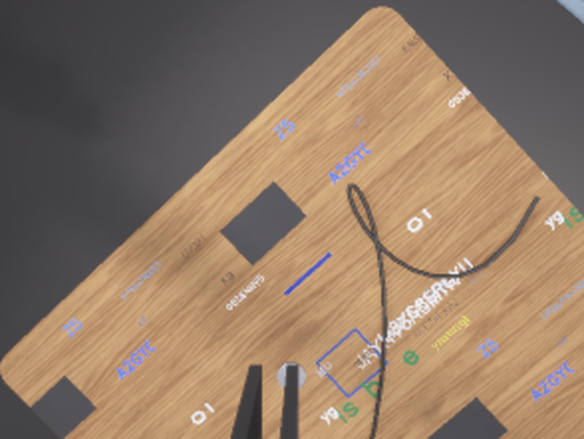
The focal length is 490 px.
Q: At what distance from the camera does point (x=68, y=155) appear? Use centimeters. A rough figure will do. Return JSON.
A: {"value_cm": 40}
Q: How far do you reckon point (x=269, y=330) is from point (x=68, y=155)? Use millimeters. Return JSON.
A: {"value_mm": 217}
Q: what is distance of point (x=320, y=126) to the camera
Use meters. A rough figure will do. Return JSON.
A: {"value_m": 0.38}
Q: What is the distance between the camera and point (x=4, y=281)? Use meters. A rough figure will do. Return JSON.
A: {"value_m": 0.42}
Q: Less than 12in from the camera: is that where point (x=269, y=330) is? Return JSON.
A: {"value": false}
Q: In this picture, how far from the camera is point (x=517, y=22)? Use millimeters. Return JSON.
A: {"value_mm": 355}
